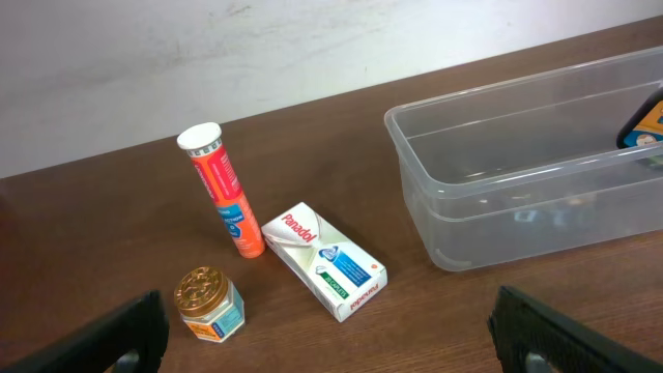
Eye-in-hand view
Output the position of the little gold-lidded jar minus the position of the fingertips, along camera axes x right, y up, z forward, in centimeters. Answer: [-8.9, -4.8, 14.8]
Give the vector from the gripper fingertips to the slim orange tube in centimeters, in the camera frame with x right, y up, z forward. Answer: [-10.0, 7.0, 16.0]
